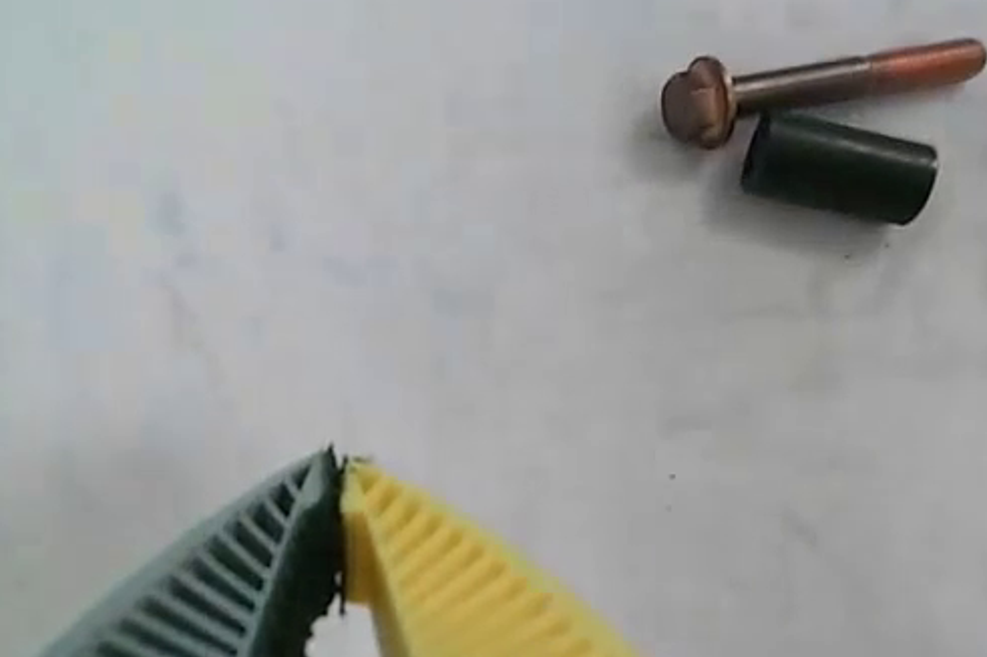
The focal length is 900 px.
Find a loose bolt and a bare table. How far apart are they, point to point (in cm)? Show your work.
Loose bolt: at (821, 83), depth ≈ 20.4 cm
Bare table: at (157, 107), depth ≈ 22.0 cm
Gap across the image ≈ 15.3 cm
Depth gap = 22.0 - 20.4 = 1.6 cm
Distance = √(gap across the image² + depth gap²) = √(15.3² + 1.6²) = 15.4 cm
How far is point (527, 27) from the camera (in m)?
0.23
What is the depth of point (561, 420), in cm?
18.4
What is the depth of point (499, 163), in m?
0.21
